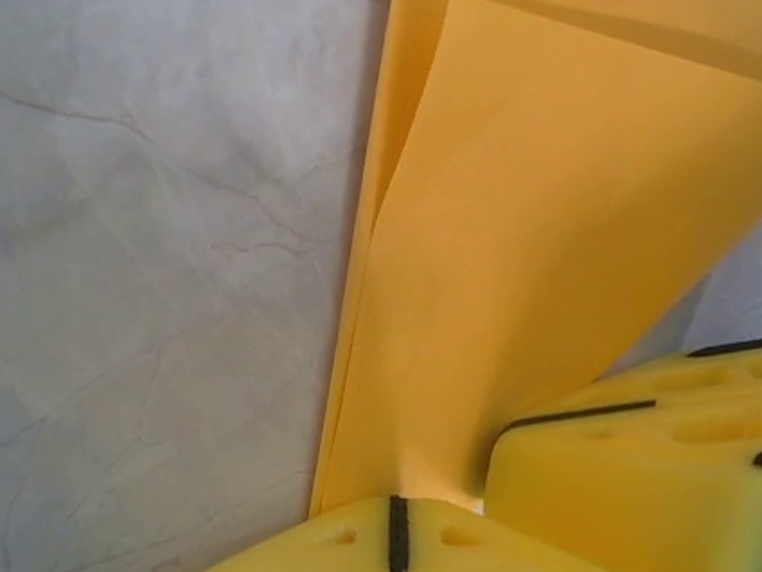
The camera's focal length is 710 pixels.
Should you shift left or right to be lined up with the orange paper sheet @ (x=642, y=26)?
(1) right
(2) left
1
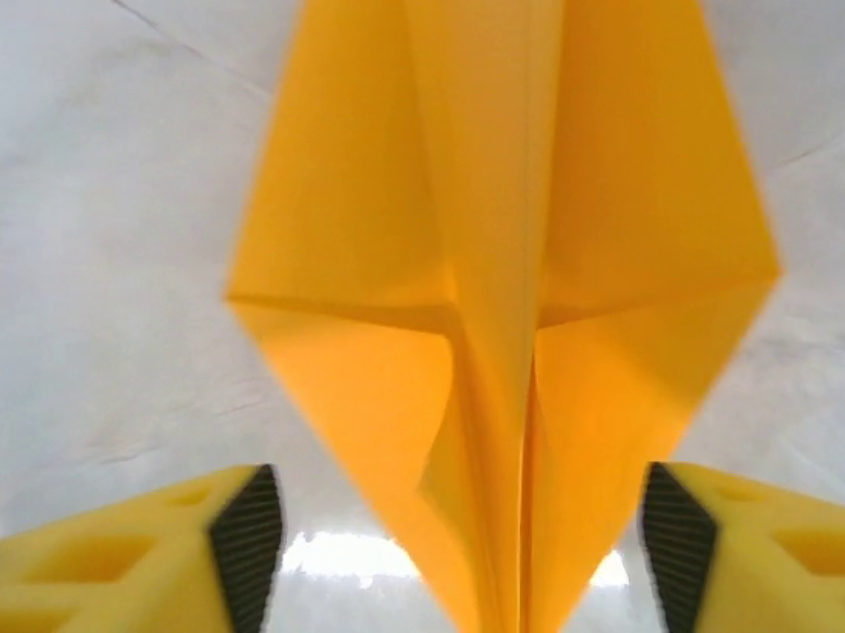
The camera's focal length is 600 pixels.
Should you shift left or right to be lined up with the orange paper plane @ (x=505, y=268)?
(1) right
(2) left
1
